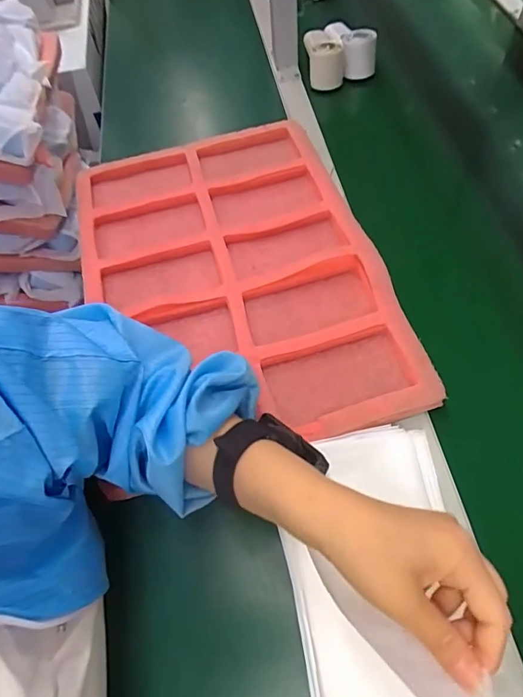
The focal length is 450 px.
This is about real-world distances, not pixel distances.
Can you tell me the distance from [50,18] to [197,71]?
326 millimetres

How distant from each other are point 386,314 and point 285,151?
0.294m

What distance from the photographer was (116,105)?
1.161 metres

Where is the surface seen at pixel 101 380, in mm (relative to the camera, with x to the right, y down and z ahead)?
(-110, 22, 309)

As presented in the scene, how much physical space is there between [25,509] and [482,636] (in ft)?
0.873

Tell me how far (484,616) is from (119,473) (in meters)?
0.254

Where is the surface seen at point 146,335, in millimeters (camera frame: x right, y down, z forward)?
(-98, -11, 385)

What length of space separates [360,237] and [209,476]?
1.082 ft

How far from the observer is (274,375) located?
463 millimetres

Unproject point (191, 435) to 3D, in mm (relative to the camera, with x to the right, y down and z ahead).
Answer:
(-51, 63, 329)

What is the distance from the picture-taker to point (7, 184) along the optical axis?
1.878 ft

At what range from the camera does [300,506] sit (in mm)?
281

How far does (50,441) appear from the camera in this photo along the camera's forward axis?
10.35 inches

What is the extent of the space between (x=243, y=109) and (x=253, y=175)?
59.5cm

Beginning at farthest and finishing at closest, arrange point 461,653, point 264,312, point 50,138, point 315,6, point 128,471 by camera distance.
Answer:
point 315,6 > point 50,138 > point 264,312 > point 128,471 > point 461,653

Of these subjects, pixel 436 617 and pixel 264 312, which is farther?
pixel 264 312

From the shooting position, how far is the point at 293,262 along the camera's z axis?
0.518 metres

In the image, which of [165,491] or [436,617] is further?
[165,491]

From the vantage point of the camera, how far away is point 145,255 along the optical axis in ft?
1.826

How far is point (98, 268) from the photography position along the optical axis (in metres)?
0.542

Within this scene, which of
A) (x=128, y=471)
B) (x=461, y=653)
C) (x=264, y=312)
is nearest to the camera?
(x=461, y=653)

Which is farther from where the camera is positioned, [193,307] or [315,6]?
[315,6]

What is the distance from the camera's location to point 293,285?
51.8 cm
